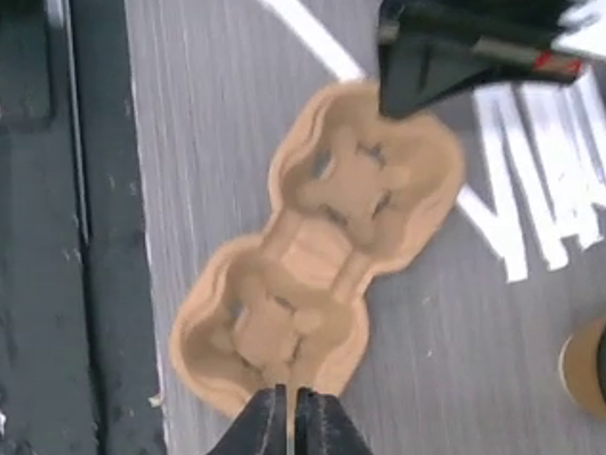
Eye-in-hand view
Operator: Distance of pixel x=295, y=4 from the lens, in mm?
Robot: approximately 514 millimetres
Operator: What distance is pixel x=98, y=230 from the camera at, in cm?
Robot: approximately 49.3 centimetres
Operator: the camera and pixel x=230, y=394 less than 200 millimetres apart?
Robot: no
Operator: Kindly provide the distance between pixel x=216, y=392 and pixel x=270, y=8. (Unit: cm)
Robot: approximately 25.5 centimetres
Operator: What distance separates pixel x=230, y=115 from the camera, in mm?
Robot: approximately 498 millimetres
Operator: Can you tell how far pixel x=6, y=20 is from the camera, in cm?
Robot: approximately 49.3 centimetres
